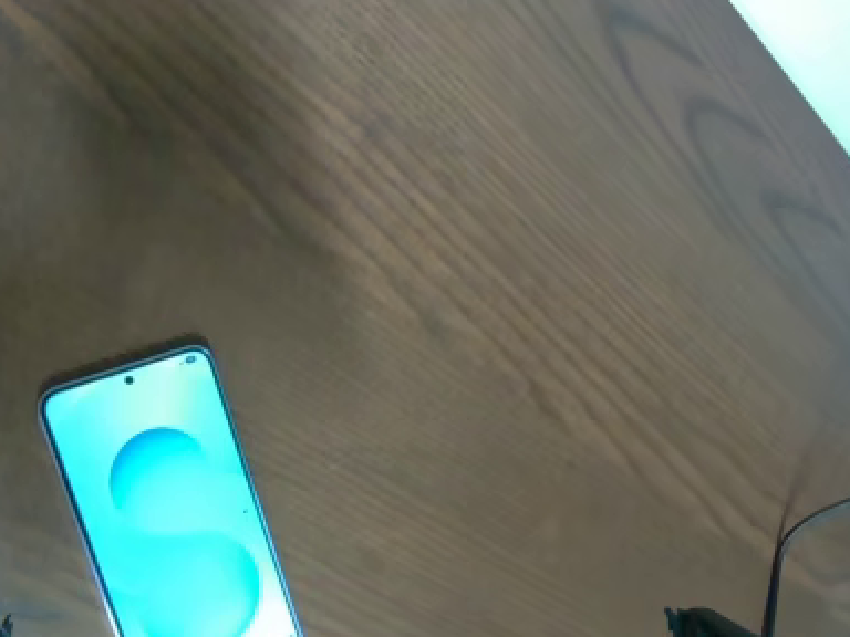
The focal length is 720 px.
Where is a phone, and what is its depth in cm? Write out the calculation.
Location: (136, 419)
Edges: (94, 567), (259, 510)
Size in the image = √((259 - 94)² + (567 - 510)²) = 175 px
Real size ≈ 6.8 cm
Depth = focal length · real size / size in the image = 720 · 6.8 / 175 = 28.0 cm
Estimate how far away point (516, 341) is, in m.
0.39
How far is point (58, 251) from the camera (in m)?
0.27
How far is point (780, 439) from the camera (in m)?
0.52
